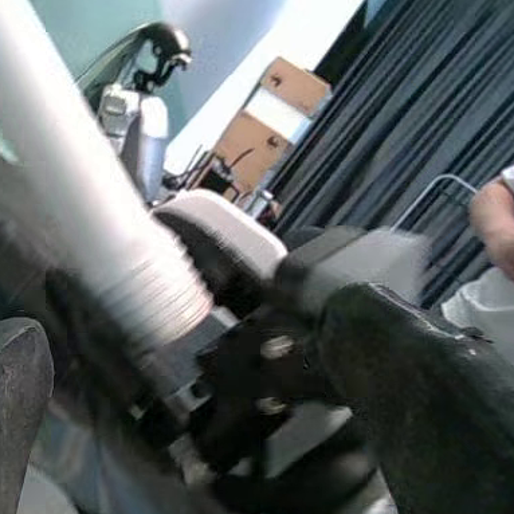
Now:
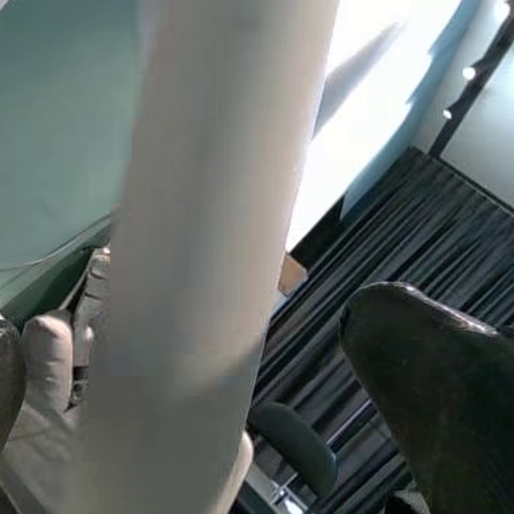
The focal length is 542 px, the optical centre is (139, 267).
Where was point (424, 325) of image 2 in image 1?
on the gripper
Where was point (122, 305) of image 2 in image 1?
moved
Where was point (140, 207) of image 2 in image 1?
moved
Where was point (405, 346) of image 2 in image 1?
on the gripper
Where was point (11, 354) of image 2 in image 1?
on the gripper
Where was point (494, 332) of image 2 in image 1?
on the gripper
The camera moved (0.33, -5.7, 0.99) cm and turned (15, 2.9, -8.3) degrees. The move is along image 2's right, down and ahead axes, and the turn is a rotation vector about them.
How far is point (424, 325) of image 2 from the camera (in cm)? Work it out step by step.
In image 1: it moves with the camera, so can't triangulate
Depth ~ 8.0 cm
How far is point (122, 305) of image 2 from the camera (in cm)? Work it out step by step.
In image 1: it moved, so can't triangulate
Depth ~ 9.4 cm
